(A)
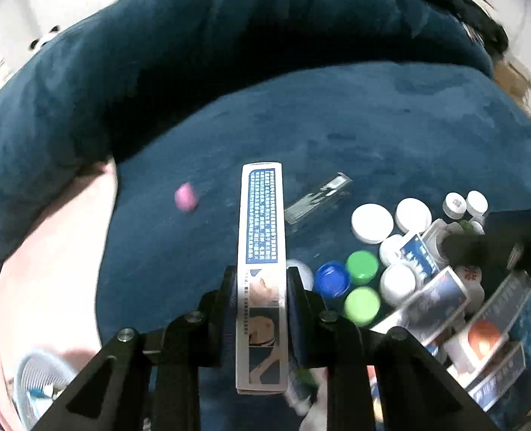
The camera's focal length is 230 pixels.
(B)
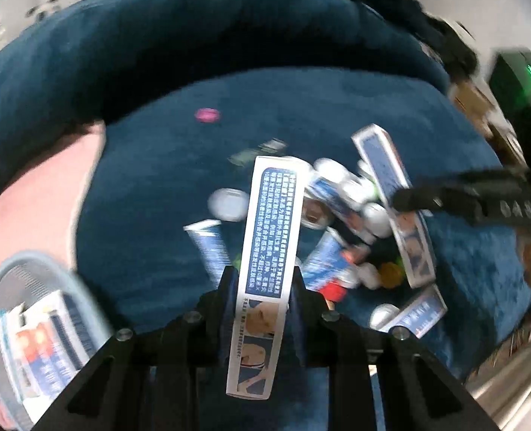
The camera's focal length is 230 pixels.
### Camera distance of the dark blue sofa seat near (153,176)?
Approx. 0.310 m

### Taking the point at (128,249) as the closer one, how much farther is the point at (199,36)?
Approx. 0.081 m

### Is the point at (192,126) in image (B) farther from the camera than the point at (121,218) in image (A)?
Yes

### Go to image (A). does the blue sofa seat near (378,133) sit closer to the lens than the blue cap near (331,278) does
No

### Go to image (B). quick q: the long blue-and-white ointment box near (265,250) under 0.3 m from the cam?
Yes

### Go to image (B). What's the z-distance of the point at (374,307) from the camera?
Approx. 0.225 m

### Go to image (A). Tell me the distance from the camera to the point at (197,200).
Approx. 0.276 m

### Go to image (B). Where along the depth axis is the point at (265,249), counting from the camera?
Approx. 0.117 m

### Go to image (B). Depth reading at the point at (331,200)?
Approx. 0.272 m

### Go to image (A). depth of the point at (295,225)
Approx. 0.233 m

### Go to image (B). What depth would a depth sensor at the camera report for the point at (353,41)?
Approx. 0.426 m

